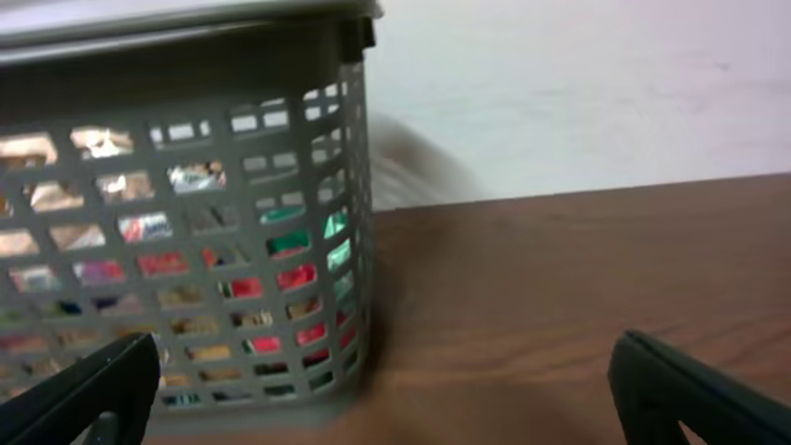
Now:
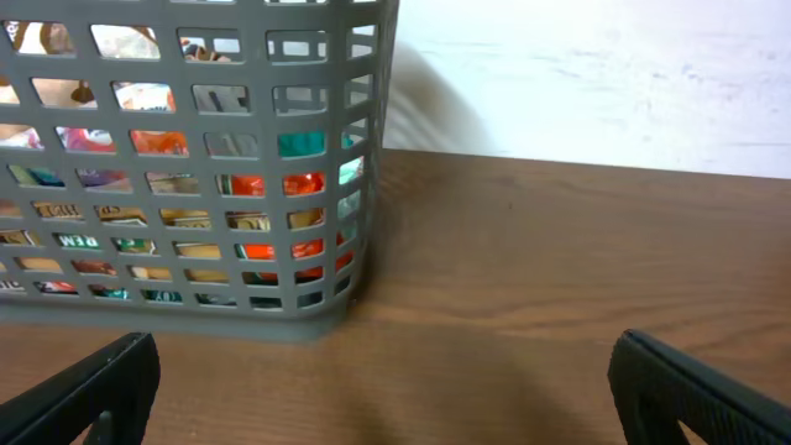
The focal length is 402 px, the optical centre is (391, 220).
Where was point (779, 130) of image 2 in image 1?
[754, 129]
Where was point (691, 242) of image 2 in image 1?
[692, 254]
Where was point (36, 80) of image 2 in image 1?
[52, 230]
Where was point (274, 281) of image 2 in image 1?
[284, 369]
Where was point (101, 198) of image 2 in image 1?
[116, 319]
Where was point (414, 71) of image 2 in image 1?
[394, 136]
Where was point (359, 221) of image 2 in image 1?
[355, 298]
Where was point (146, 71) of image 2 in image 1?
[143, 206]
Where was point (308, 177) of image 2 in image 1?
[299, 269]
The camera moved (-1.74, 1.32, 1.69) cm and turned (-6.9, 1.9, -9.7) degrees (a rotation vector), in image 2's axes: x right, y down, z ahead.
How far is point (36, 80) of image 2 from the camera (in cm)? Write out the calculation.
Match in image 1: (52, 230)
Lens distortion: small
With the camera's turn undone = (52, 230) rotated by (6.9, -1.9, 9.7) degrees = (31, 120)
Disparity in y = 120 - 80 = 40 px
Pixels from centre = 120 - 220 = -100 px
Depth = (focal length * move down - pixels from centre * move ahead) / disparity = (402 * 1.32 - (-100) * 1.69) / 40 = (530.64 - (-169)) / 40 = 699.64 / 40 = 17.5 cm
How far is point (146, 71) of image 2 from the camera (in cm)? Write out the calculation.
Match in image 1: (143, 206)
Lens distortion: small
With the camera's turn undone = (143, 206) rotated by (6.9, -1.9, 9.7) degrees = (130, 112)
Disparity in y = 112 - 71 = 41 px
Pixels from centre = 112 - 220 = -108 px
Depth = (focal length * move down - pixels from centre * move ahead) / disparity = (402 * 1.32 - (-108) * 1.69) / 41 = (530.64 - (-182.52)) / 41 = 713.16 / 41 = 17.4 cm
